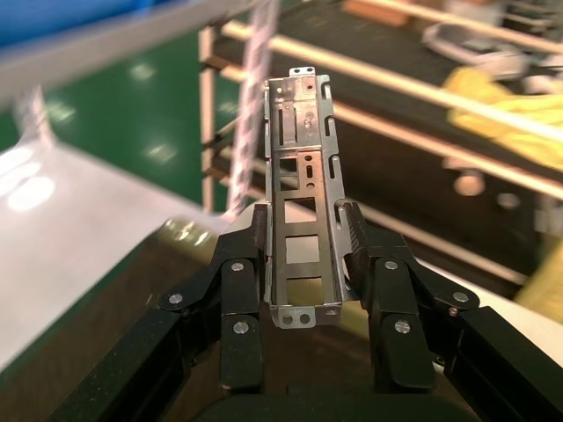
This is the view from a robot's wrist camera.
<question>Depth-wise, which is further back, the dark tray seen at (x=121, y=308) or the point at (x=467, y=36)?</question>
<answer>The point at (x=467, y=36).</answer>
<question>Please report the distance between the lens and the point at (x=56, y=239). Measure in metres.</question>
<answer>0.619 metres.</answer>
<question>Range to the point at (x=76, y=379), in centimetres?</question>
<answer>Depth: 35.0 centimetres.</answer>
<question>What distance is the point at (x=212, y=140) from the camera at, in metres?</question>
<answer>Its depth is about 1.303 metres.</answer>
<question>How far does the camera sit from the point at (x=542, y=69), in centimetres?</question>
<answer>Depth: 116.0 centimetres.</answer>
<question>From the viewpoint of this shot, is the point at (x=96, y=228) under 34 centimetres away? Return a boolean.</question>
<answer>False</answer>
